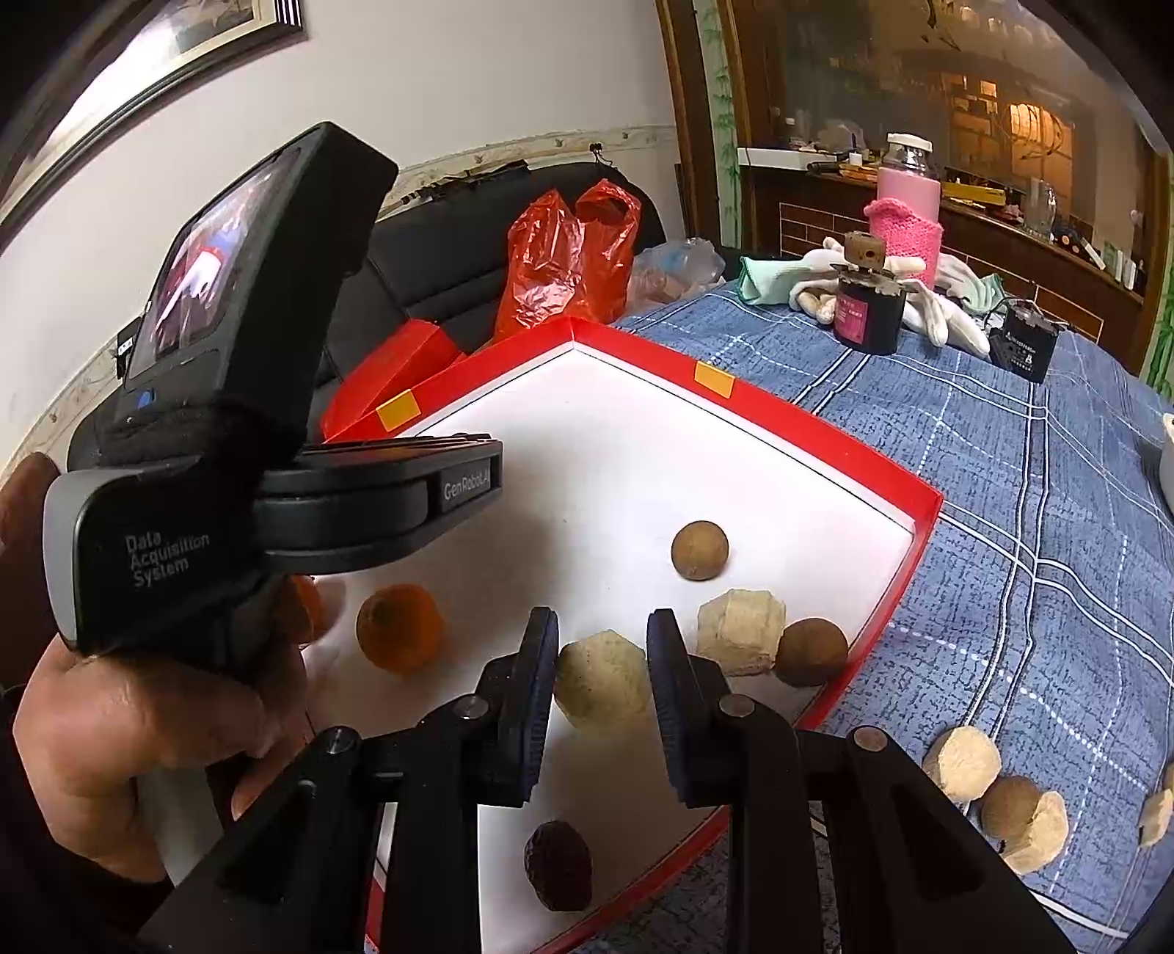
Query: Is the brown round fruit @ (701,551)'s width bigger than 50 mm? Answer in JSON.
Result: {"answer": false}
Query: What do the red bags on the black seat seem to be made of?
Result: Thin, shiny plastic.
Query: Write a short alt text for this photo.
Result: Two hand-held grippers work over a shallow red-rimmed white box holding several round and faceted items, on a blue patterned cloth.
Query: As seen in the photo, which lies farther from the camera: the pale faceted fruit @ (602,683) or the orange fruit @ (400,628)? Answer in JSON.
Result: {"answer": "orange fruit"}
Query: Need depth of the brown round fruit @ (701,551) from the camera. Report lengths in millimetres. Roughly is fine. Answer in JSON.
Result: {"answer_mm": 161}
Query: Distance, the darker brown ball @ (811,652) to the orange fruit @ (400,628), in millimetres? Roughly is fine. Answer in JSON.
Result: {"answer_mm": 138}
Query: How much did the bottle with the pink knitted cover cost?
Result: The photo doesn't show what the bottle cost, so I can't tell.
